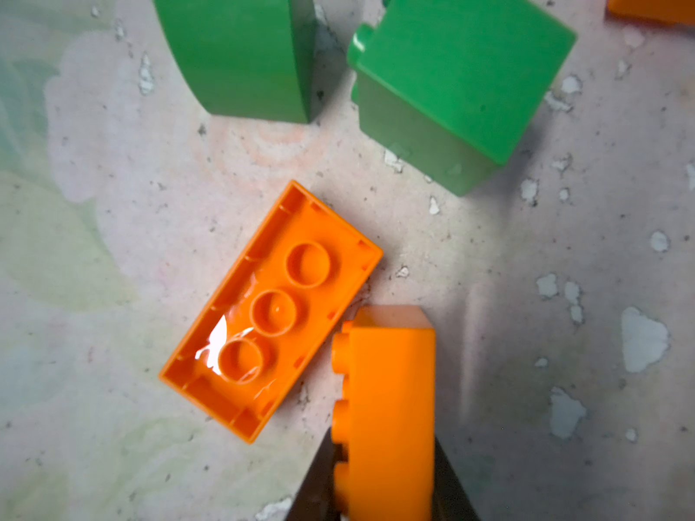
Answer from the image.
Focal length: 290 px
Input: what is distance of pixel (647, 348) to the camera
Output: That's 0.090 meters.
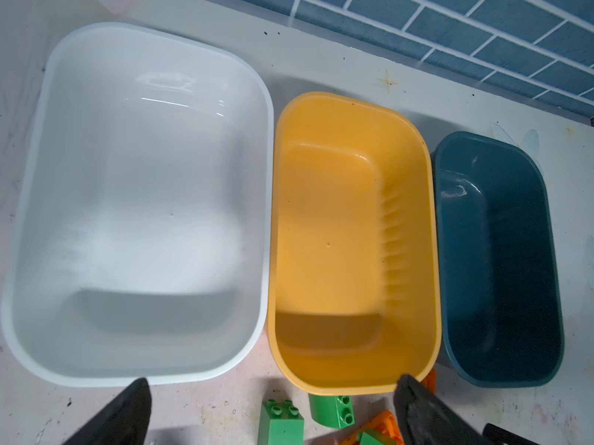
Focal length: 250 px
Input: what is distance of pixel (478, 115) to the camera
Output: That's 0.422 meters.
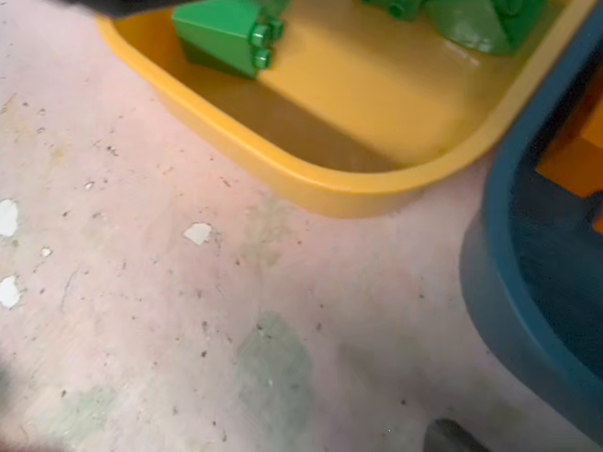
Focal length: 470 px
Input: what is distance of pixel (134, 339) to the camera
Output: That's 0.197 meters.
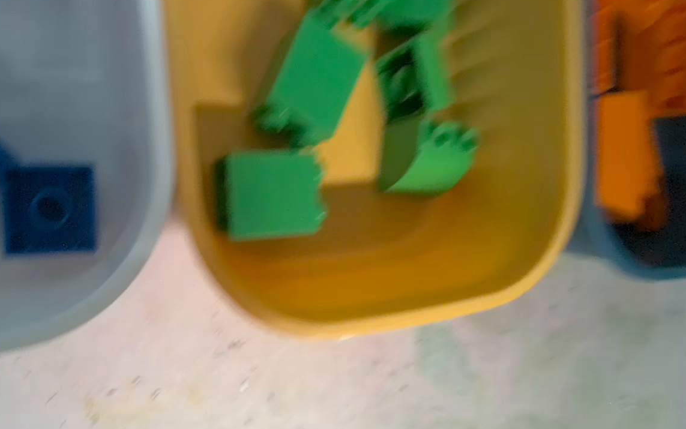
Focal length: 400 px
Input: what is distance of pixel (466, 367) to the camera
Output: That's 0.261 meters.
